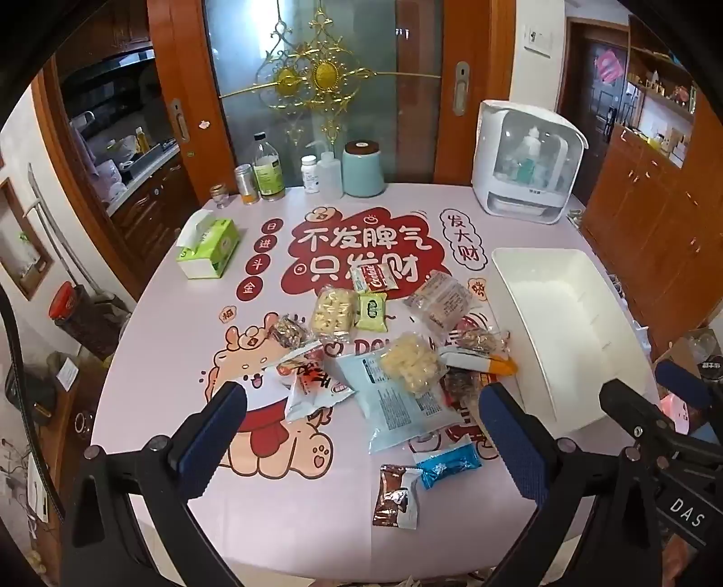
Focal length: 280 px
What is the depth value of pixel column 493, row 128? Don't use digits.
forty-seven centimetres

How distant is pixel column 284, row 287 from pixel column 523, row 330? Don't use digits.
forty-one centimetres

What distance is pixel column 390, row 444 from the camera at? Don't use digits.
thirty-one centimetres

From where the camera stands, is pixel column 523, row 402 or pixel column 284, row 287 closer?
pixel column 523, row 402

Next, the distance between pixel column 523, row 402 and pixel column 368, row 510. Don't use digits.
twenty-seven centimetres

